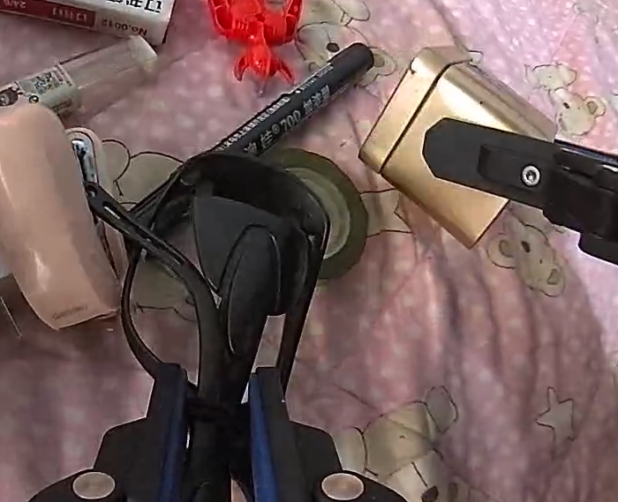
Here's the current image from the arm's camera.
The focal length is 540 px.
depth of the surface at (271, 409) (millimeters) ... 101
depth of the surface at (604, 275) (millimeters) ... 264
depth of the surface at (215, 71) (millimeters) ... 198
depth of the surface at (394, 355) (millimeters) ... 187
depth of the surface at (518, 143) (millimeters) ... 140
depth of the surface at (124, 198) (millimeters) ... 165
